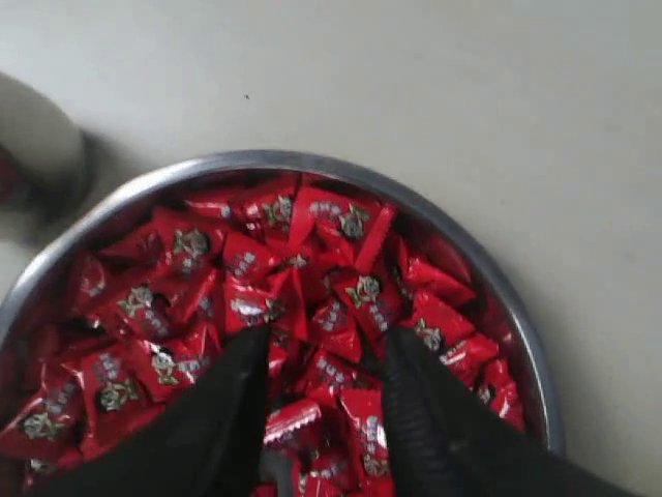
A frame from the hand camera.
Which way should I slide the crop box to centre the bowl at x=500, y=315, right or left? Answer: right
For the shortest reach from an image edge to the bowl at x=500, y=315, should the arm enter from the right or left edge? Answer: right
